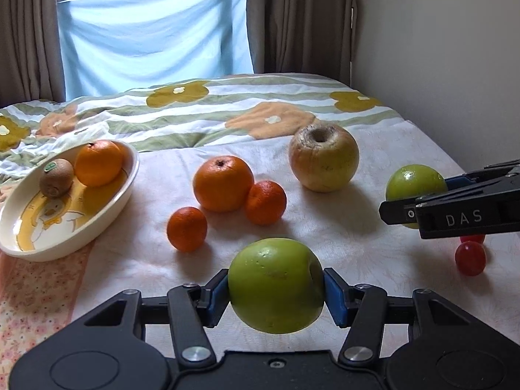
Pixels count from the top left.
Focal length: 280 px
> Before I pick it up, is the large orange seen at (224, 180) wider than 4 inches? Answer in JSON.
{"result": false}
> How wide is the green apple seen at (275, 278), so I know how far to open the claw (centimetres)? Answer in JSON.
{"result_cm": 4.5}
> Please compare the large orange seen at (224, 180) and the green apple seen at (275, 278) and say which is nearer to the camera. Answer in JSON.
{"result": "green apple"}
